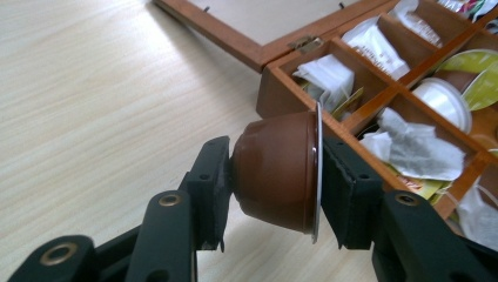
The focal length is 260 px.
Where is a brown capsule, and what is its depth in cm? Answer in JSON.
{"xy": [276, 170], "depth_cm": 8.7}
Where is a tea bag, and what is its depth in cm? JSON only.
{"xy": [325, 75], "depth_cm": 17.7}
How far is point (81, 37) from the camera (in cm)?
23.3
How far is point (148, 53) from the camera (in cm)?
23.2
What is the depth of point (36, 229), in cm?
14.9
